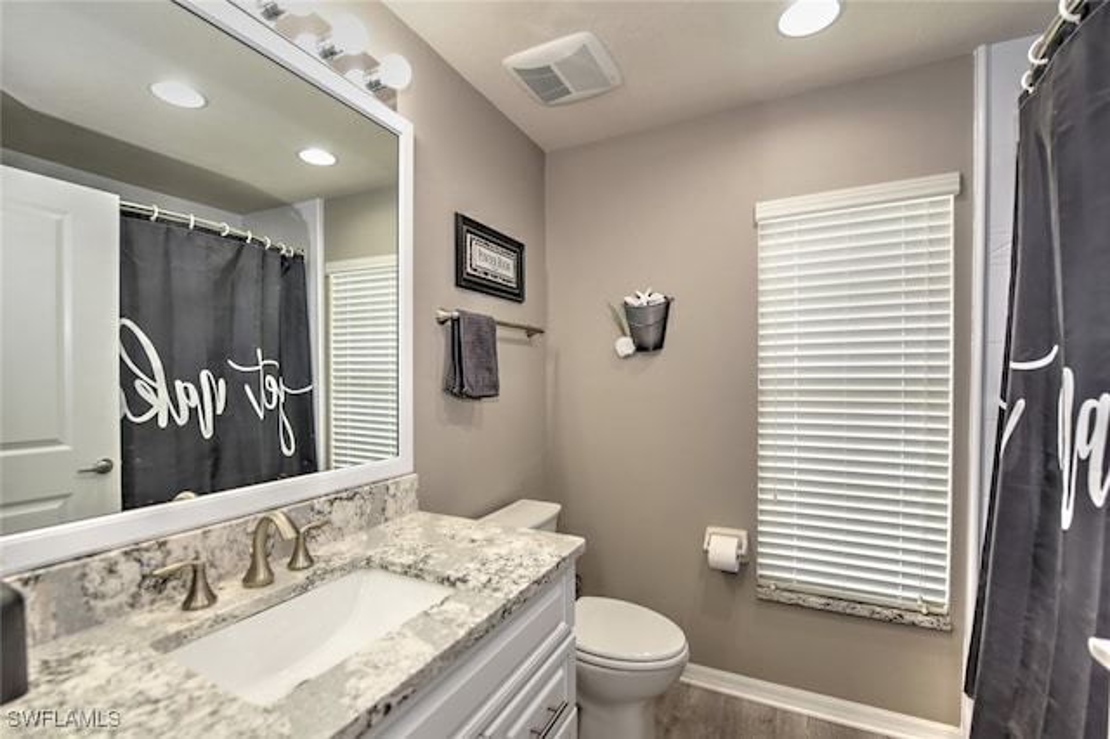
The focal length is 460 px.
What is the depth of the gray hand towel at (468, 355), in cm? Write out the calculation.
Edge pixels: (472, 312), (471, 400)
True span ≈ 31.3 cm
Span in pixels = sqrt((472 - 471)^2 + (400 - 312)^2) = 88 px
Distance = focal length * true span / span in pixels = 460 * 31.3 / 88 = 163.6 cm
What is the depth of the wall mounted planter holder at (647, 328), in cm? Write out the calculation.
Edge pixels: (648, 303), (648, 352)
True span ≈ 21.6 cm
Span in pixels = 352 - 303 = 49 px
Distance = focal length * true span / span in pixels = 460 * 21.6 / 49 = 202.8 cm
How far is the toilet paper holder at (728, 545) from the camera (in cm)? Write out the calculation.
Edge pixels: (703, 548), (748, 548)
True span ≈ 18.6 cm
Span in pixels = 748 - 703 = 45 px
Distance = focal length * true span / span in pixels = 460 * 18.6 / 45 = 190.1 cm
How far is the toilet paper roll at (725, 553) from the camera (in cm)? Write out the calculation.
Edge pixels: (723, 535), (723, 572)
True span ≈ 14.7 cm
Span in pixels = 572 - 535 = 37 px
Distance = focal length * true span / span in pixels = 460 * 14.7 / 37 = 182.8 cm
